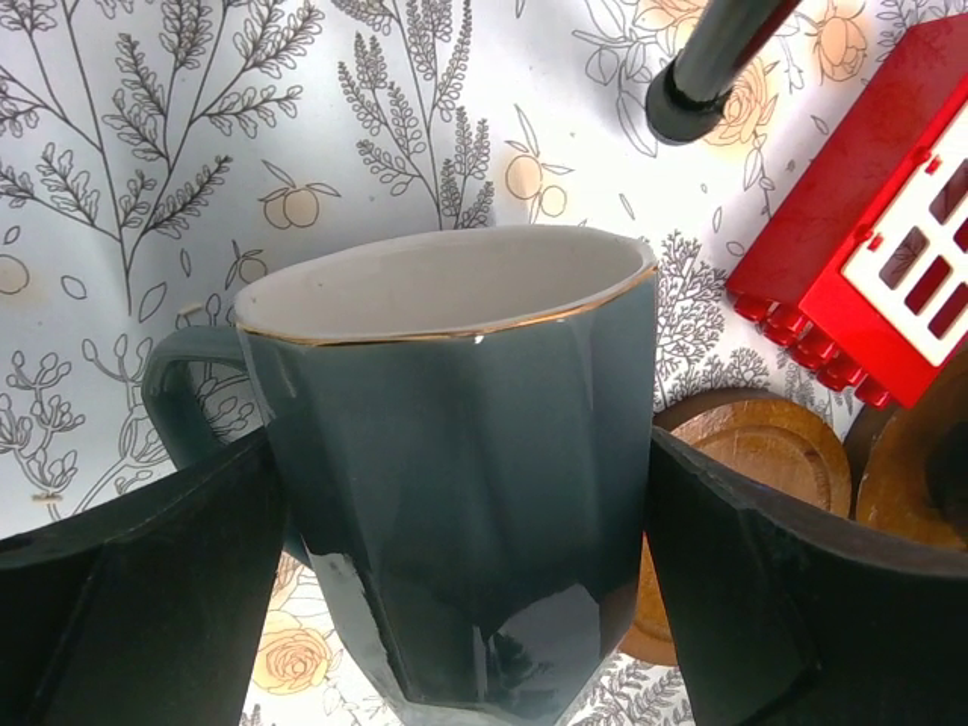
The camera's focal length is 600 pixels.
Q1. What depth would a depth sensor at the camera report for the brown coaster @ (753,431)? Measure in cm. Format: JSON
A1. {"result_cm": 20.0}

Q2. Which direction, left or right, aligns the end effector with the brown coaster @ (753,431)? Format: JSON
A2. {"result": "right"}

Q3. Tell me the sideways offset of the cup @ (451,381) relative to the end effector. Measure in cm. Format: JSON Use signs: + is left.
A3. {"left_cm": 0.1}

